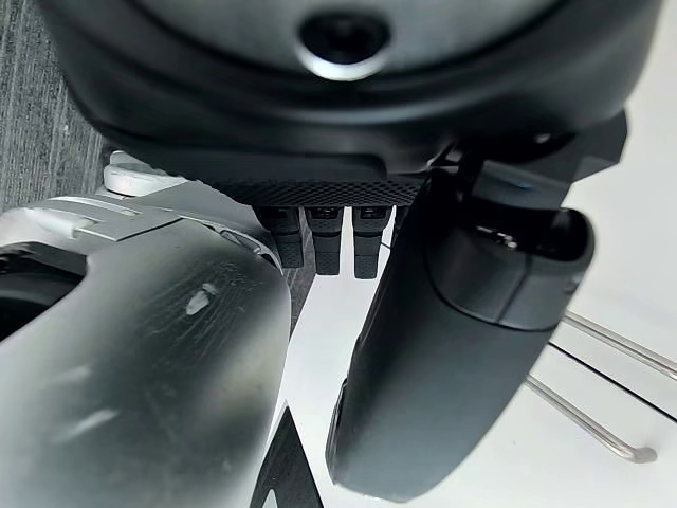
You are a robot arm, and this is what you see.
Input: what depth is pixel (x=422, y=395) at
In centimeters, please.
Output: 7.8
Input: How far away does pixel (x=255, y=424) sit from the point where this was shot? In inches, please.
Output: 3.4
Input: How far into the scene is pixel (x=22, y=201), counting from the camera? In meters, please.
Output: 0.494
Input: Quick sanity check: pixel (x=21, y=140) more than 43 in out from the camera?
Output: No.
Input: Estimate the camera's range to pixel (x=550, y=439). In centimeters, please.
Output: 28.7
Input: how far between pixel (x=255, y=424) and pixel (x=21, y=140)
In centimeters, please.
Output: 63.9
